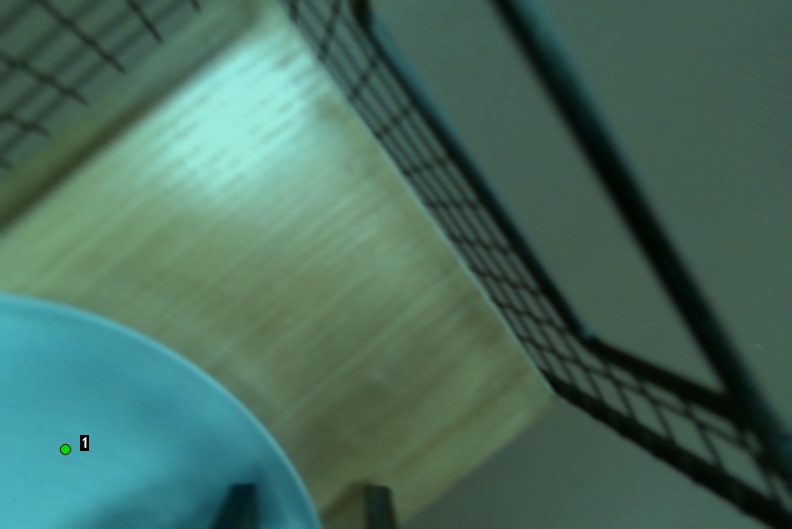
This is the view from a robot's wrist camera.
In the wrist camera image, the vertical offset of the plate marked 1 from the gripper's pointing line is 0.025 m up.
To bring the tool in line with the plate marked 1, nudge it left.
